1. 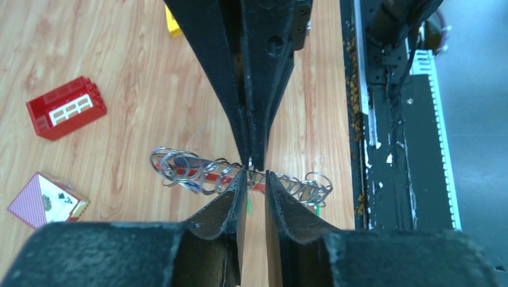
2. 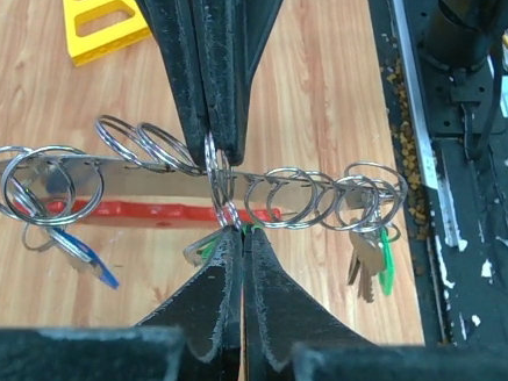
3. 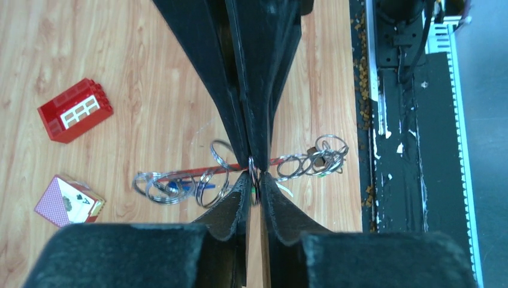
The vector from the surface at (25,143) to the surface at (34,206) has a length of 11.5 centimetres.
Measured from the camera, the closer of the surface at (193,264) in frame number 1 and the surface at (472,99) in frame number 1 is the surface at (193,264) in frame number 1.
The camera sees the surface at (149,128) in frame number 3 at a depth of 43.0 centimetres.
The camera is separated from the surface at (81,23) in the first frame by 49.2 centimetres.
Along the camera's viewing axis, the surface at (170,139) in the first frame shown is 41.8 centimetres out.
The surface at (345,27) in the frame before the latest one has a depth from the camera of 53.4 centimetres.
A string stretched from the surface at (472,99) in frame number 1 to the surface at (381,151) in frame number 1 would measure 18.2 centimetres.
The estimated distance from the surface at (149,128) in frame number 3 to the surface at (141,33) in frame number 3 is 18.0 centimetres.
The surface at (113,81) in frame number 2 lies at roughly 50.2 centimetres from the camera.
